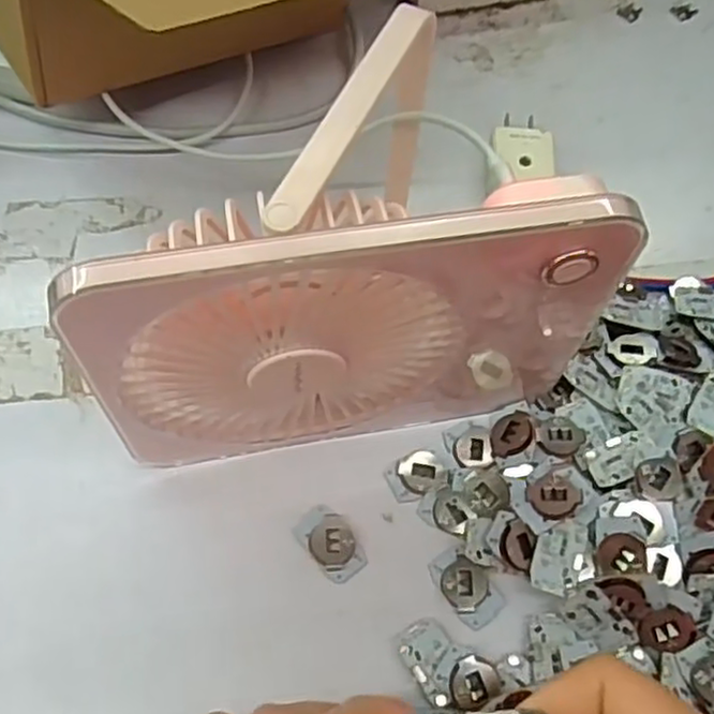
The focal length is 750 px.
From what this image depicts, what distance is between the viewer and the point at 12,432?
31.2cm

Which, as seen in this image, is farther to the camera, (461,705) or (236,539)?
(236,539)

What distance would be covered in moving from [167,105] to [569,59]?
0.233 metres

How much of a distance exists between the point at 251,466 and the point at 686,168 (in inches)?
11.13

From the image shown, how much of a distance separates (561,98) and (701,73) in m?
0.091

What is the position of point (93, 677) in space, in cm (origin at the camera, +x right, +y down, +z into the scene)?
(-9.8, 11.9, 27.7)

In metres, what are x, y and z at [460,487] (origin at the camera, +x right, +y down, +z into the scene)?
(0.042, 0.053, 0.306)

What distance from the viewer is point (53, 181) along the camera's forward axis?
0.378 meters

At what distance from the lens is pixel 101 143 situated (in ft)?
1.293

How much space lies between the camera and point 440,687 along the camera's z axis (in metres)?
0.271

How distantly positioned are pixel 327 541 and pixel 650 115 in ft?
0.986

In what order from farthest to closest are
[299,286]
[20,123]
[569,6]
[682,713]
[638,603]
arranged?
[569,6] → [20,123] → [638,603] → [299,286] → [682,713]

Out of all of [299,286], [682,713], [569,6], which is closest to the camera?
[682,713]

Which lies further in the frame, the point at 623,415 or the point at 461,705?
the point at 623,415

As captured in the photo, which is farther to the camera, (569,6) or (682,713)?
(569,6)

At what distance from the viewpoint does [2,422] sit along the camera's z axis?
31.5cm

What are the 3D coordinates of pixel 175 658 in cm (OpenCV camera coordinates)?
(-6.9, 11.5, 28.4)

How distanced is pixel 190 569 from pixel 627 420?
0.634ft

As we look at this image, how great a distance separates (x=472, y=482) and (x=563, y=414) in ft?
0.177

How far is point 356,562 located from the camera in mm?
297

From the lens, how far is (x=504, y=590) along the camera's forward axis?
0.295 meters

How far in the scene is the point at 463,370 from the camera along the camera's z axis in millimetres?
328

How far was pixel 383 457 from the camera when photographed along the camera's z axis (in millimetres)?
316
